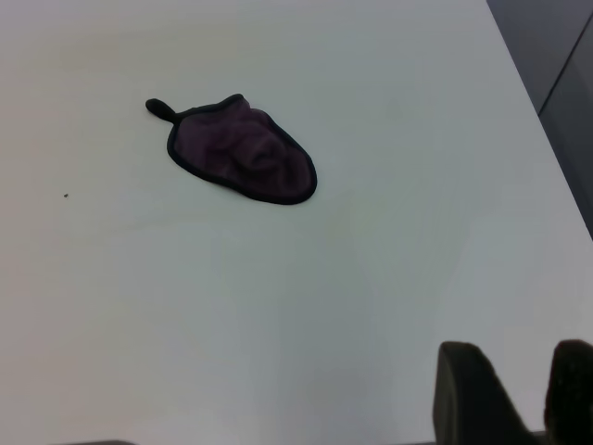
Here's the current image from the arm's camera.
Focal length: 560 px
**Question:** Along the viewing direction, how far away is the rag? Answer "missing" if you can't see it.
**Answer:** It's about 58.9 cm away.

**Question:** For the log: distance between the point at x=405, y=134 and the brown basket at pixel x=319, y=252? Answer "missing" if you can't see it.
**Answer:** missing

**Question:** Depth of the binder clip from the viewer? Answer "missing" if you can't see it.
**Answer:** missing

